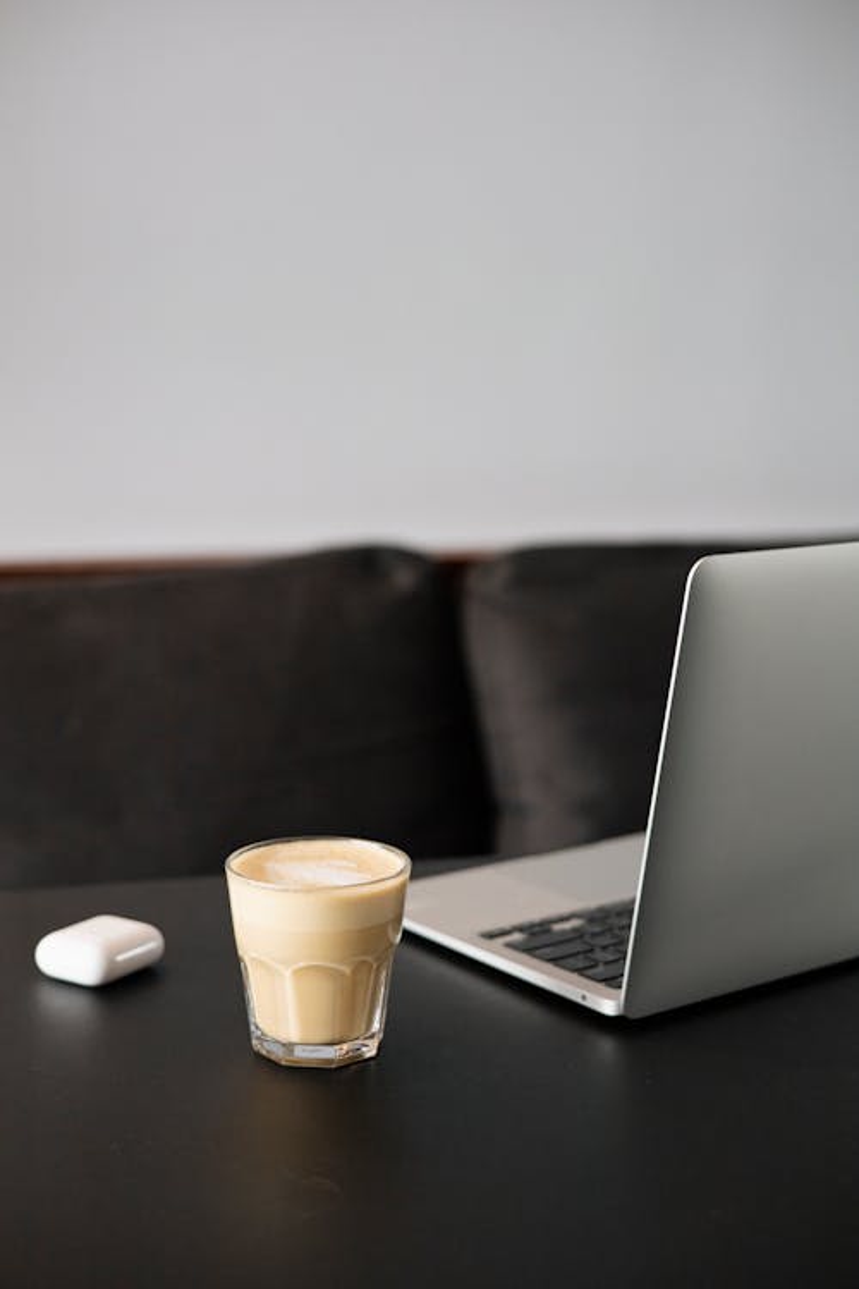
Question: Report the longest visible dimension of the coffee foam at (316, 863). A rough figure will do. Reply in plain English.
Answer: Probably 8 cm.

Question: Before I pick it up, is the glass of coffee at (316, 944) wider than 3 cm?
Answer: Yep

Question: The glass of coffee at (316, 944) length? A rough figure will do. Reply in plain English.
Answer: Estimated 10 cm.

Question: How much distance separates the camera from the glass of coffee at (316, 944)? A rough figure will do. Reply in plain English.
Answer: Roughly 107 cm.

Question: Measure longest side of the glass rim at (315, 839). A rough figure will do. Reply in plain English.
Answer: It comes to about 8 cm.

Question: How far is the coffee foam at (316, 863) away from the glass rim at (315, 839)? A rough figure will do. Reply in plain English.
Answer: The distance is about 3 cm.

